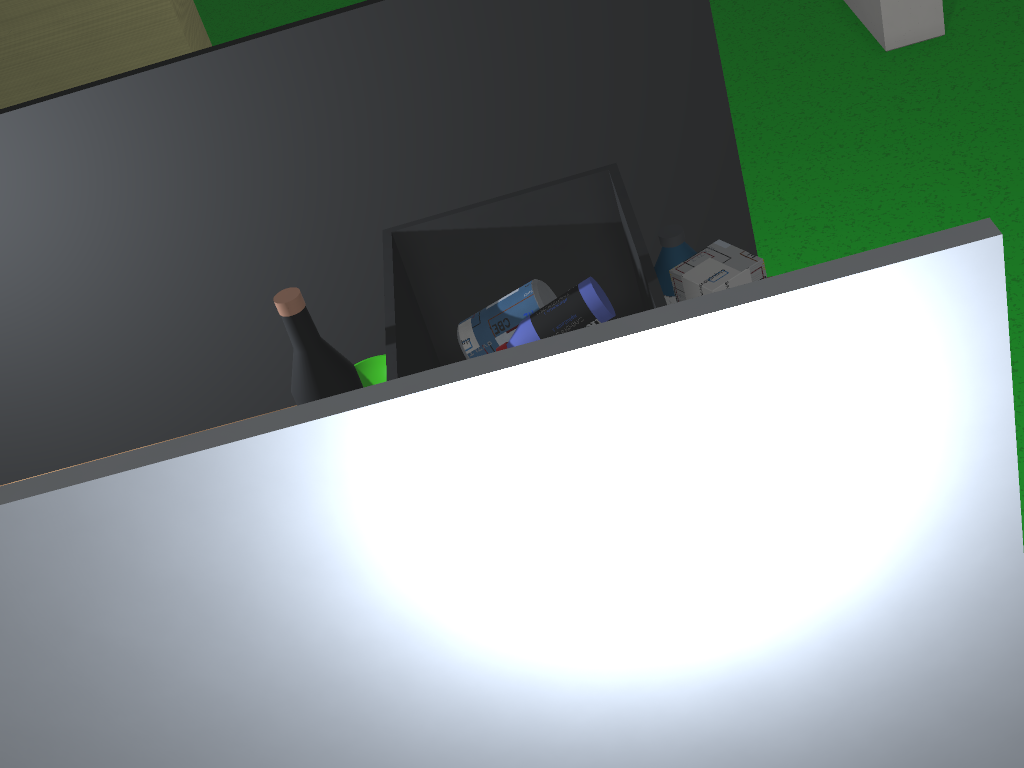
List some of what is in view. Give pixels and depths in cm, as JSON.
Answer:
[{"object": "bottle", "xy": [564, 314], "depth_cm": 143.7}]

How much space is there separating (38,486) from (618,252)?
1.017 metres

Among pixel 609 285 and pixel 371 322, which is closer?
pixel 609 285

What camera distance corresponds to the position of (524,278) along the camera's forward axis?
5.677ft

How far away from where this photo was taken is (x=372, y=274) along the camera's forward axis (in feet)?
6.368

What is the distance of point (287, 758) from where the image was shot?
0.968 meters

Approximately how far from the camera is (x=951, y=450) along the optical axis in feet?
2.806

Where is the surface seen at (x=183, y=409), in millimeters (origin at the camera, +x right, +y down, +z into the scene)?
(-495, 38, 2047)

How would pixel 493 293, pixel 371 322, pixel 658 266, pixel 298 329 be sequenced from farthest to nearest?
pixel 371 322 > pixel 493 293 > pixel 658 266 > pixel 298 329

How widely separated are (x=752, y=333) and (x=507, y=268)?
0.946 m

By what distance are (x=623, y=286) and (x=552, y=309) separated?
32.5 centimetres

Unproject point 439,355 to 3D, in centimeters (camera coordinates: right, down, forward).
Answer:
(-9.5, -3.7, 178.5)

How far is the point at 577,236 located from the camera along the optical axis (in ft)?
5.588

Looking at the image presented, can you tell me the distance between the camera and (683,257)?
62.66 inches

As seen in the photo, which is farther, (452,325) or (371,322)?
(371,322)

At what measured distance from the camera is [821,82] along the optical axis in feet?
11.647

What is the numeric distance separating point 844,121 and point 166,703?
9.127ft

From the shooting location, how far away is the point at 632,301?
1765 mm
